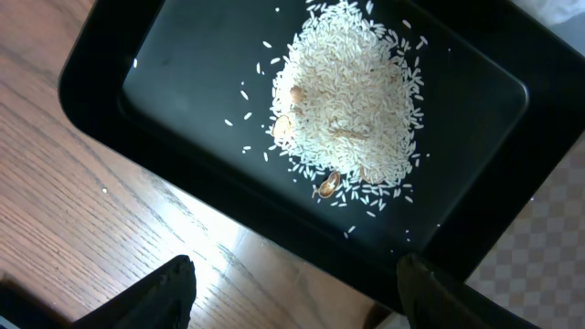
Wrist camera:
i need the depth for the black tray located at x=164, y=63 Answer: 19.8 centimeters
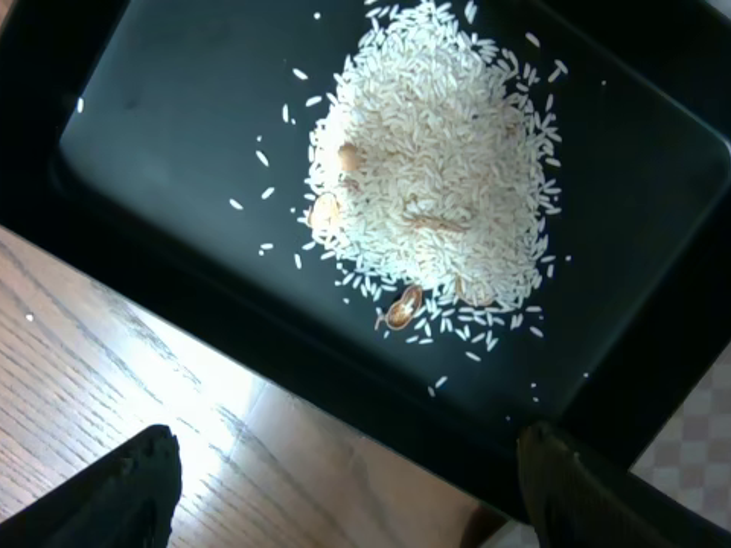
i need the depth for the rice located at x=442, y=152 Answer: 20.0 centimeters
